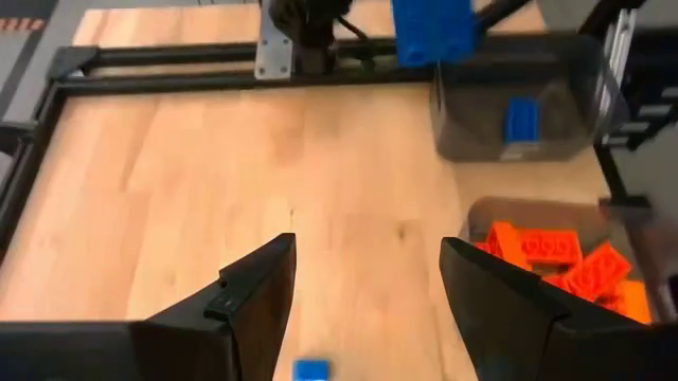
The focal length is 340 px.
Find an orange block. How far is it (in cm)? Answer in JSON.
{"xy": [502, 237], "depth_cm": 34.1}
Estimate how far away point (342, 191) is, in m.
0.42
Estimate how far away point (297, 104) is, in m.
0.48
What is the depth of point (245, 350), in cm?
6.4
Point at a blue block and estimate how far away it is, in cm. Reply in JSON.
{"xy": [521, 121], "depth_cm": 42.5}
